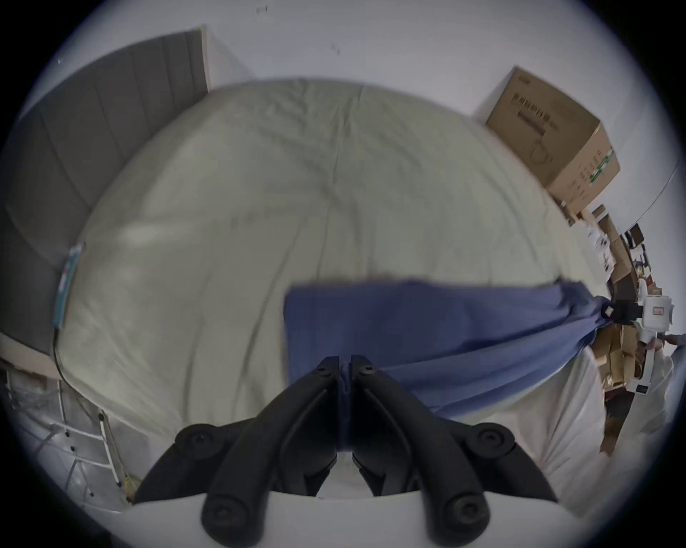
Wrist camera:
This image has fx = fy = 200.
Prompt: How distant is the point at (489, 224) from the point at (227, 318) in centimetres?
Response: Around 40.8 cm.

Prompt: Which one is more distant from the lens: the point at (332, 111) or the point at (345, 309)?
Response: The point at (332, 111).

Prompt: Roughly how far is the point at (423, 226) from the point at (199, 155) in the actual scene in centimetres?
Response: About 40.0 cm, straight-line.

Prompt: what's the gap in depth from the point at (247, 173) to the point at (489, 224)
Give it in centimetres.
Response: Just about 4.0 cm.

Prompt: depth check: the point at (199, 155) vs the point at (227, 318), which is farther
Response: The point at (199, 155) is deeper.

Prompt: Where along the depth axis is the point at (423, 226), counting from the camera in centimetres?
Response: 25.6 cm.

